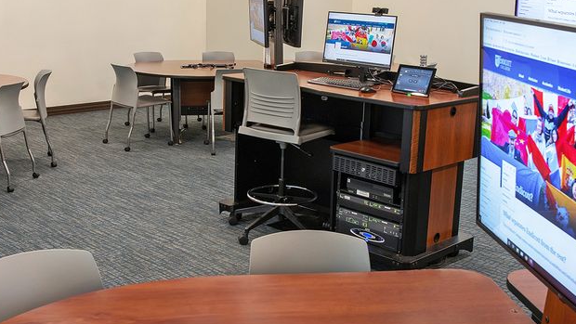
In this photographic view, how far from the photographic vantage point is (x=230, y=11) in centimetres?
948

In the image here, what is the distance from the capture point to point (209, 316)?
1.82 meters

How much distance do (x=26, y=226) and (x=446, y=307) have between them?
12.2 ft

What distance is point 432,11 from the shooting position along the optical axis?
364 inches

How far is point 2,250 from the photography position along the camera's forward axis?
4440 mm

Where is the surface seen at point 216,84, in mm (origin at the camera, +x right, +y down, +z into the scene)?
(-765, -829, 7344)

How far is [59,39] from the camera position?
28.1ft

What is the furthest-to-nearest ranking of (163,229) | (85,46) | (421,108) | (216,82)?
(85,46) > (216,82) > (163,229) > (421,108)

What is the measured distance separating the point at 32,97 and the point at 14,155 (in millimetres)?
1821

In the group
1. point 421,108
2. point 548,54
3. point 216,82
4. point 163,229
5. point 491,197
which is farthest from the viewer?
point 216,82

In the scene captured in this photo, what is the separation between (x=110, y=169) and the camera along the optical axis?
6.37 metres

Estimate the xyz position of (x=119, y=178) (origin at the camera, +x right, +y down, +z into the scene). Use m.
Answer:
(-1.48, 0.14, 6.10)

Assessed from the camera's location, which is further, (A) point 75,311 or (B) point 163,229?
(B) point 163,229

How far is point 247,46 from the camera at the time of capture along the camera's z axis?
30.6 ft

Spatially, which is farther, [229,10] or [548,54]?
[229,10]

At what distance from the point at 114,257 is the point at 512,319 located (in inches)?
119

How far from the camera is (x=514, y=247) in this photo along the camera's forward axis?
1663mm

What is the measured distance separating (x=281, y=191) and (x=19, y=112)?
2.41m

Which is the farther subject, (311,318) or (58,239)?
(58,239)

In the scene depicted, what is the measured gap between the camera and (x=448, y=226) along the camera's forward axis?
15.0 feet

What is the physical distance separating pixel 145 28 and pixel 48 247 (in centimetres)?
532

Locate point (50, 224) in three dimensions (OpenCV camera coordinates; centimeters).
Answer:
(-168, 44, 495)

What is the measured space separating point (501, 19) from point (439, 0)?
25.9 ft
